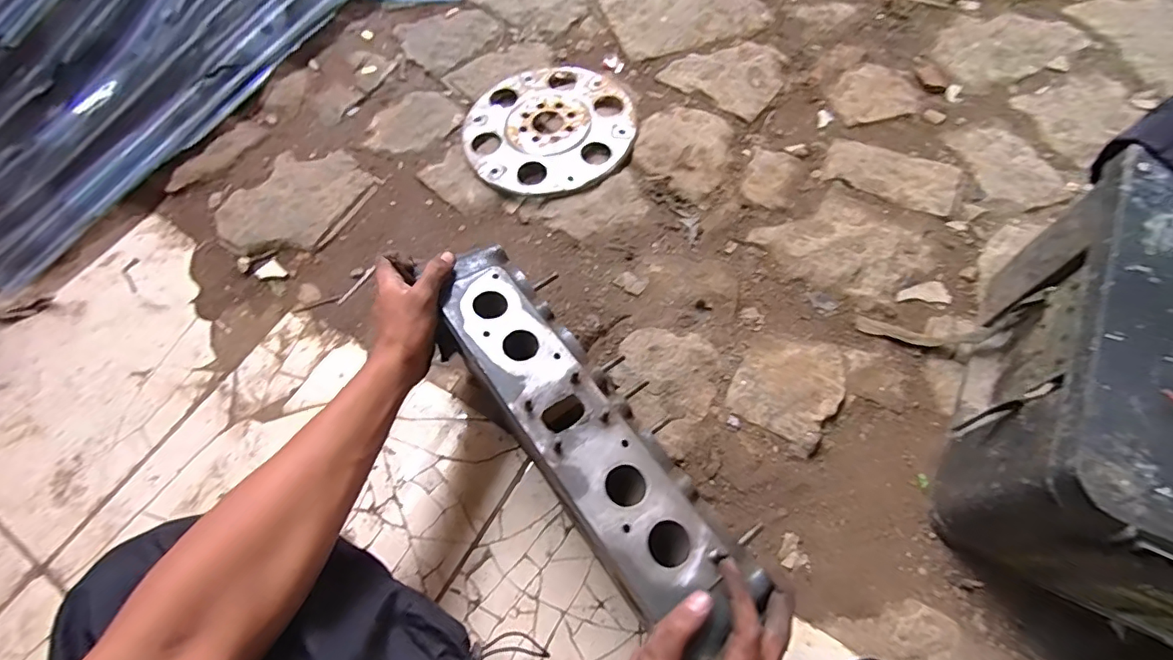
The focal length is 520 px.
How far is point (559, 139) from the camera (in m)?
0.809
